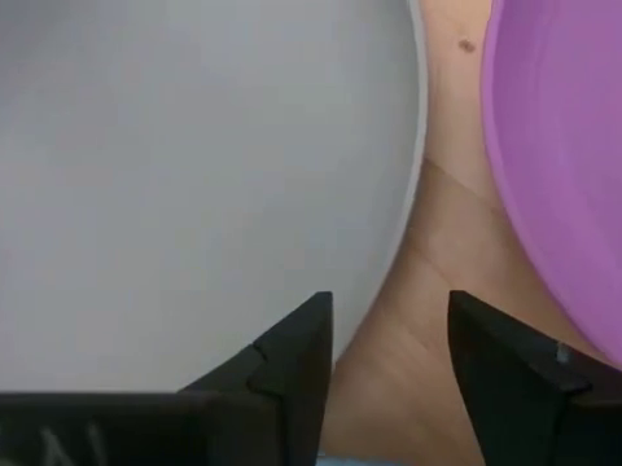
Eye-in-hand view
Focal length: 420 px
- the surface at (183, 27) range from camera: 0.176 meters
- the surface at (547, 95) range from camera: 0.117 meters
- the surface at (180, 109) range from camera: 0.170 meters
